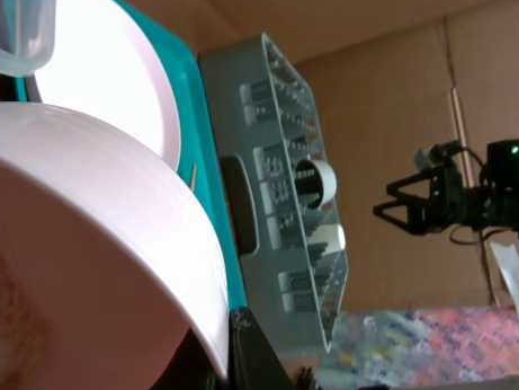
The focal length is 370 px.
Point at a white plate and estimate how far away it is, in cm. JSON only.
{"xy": [101, 78], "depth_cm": 32.2}
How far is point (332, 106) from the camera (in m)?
1.10
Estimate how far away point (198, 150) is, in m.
0.49
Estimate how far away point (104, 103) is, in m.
0.32
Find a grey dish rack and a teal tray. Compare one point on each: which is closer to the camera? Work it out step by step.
Grey dish rack: at (261, 103), depth ~ 54.0 cm
Teal tray: at (198, 156), depth ~ 48.3 cm
Depths: 48.3 < 54.0
Closer to the camera: teal tray
